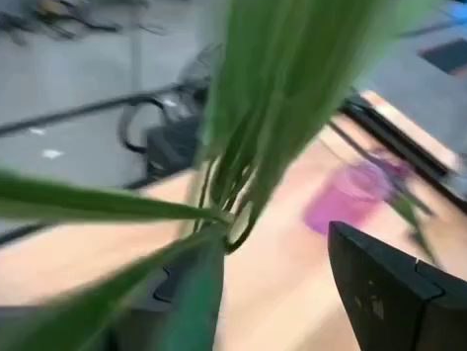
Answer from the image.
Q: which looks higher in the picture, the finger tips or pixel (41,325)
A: In the picture, the finger tips appear higher than pixel (41,325).
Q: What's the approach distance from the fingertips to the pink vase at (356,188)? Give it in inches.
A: That'd be 7.5 in.
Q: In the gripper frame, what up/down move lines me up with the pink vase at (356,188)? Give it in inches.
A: It's 2.4 in down in the gripper's frame.
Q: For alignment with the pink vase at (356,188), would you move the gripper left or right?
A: Right, that's it.
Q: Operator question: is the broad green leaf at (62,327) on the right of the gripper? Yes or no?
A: No
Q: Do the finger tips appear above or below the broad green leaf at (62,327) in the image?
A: The finger tips appear above the broad green leaf at (62,327) in the image.
